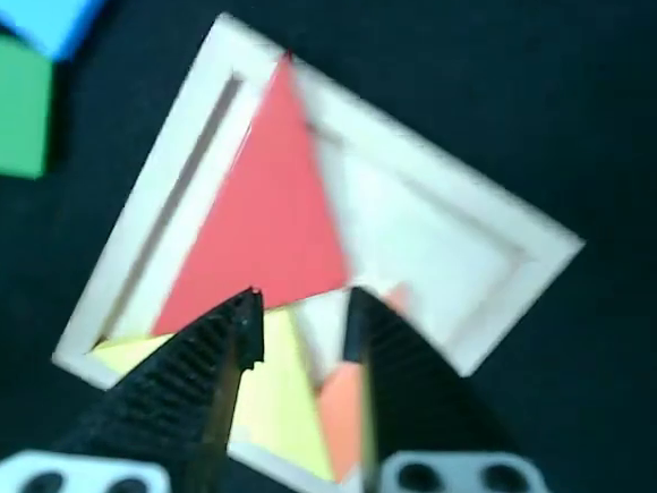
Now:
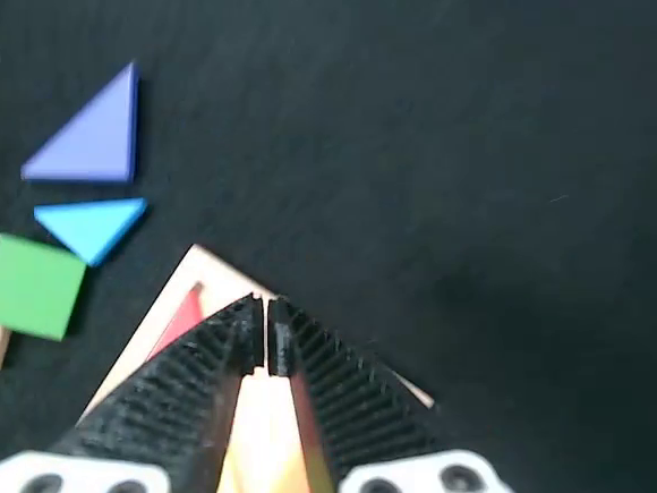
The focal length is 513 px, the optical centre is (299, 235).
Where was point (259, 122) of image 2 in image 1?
out of view
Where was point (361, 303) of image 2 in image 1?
[488, 98]
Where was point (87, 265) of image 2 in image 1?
[53, 61]
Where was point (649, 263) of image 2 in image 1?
out of view
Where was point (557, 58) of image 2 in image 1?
out of view
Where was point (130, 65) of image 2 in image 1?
out of view
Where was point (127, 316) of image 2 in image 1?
[131, 137]
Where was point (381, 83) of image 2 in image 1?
out of view
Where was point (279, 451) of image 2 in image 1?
hidden
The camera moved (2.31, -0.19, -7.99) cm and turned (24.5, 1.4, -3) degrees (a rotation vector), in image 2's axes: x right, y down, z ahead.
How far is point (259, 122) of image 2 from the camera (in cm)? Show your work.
Match in image 1: out of view, so can't triangulate
Depth ≈ 24.5 cm
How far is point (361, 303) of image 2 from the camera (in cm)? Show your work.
Match in image 1: (488, 98)
Lens distortion: small
Without the rotation = (488, 98) rotated by (-24.5, -1.4, 3) degrees = (472, 331)
Parallax in x = 472 − 361 = 111 px
Pixels from centre = 472 − 299 = 173 px
Depth = (focal length × move right − pixels from centre × move ahead) / parallax = (513 × 2.31 − 173 × (-7.99)) / 111 = (1185.03 − (-1382.27)) / 111 = 2567.3 / 111 = 23.1 cm
